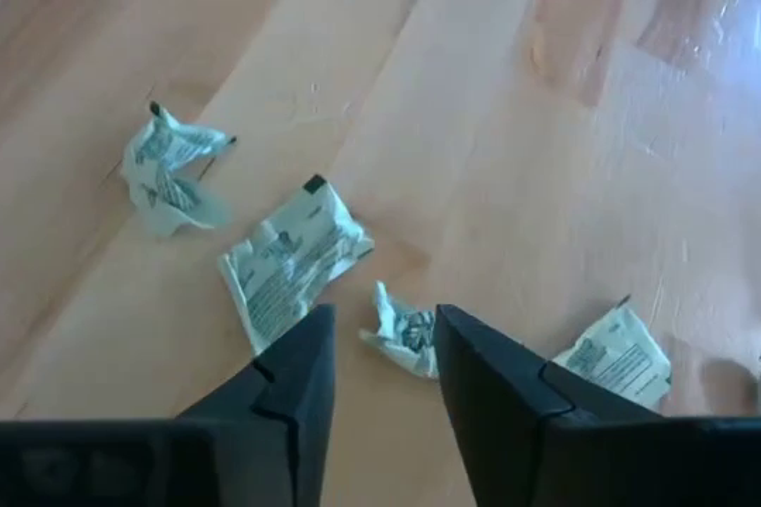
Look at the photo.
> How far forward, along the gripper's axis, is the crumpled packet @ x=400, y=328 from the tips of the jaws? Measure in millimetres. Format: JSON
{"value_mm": 18}
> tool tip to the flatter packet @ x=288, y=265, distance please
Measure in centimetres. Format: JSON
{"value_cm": 4.1}
